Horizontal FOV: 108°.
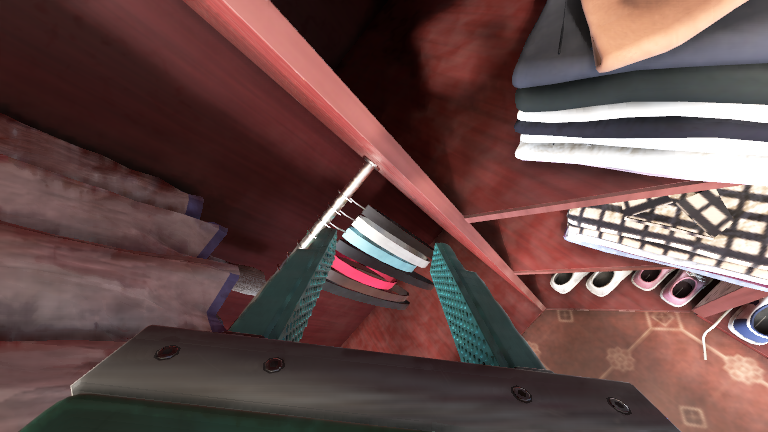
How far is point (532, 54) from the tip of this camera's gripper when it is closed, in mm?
211

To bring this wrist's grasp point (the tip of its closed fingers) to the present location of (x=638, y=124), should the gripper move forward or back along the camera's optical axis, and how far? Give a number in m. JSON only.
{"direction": "forward", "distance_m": 0.029}

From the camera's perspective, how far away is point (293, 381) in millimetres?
61

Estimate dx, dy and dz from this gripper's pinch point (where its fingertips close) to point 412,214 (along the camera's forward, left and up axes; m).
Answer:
(1.104, -0.132, 0.032)

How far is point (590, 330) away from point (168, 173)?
59.16 inches

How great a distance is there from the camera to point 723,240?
39.7 centimetres

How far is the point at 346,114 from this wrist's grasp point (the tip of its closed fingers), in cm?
10.7

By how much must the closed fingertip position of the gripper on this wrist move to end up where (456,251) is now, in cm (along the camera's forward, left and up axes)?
(123.5, -37.0, -15.6)

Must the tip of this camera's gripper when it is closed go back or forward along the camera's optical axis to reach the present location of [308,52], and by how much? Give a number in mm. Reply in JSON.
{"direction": "back", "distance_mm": 29}

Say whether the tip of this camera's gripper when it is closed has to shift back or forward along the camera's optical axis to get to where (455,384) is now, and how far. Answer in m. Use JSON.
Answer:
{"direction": "back", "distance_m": 0.140}

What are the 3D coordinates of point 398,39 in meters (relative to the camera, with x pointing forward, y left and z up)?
(0.652, -0.033, 0.408)

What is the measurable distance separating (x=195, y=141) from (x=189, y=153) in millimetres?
34

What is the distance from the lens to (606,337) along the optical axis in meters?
1.07

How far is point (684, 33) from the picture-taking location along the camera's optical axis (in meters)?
0.17

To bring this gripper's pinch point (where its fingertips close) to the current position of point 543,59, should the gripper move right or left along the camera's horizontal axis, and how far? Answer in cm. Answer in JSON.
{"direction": "right", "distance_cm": 13.2}

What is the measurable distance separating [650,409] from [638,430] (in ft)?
0.04

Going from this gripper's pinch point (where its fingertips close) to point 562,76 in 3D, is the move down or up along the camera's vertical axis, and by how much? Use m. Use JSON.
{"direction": "up", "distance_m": 0.138}

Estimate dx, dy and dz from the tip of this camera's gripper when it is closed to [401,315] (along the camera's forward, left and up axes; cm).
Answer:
(126.9, -9.1, -49.5)

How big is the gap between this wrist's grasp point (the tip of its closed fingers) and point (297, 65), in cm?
13.6

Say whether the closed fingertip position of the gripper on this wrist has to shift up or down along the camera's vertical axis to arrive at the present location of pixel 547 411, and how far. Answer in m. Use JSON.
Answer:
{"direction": "down", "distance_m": 0.018}
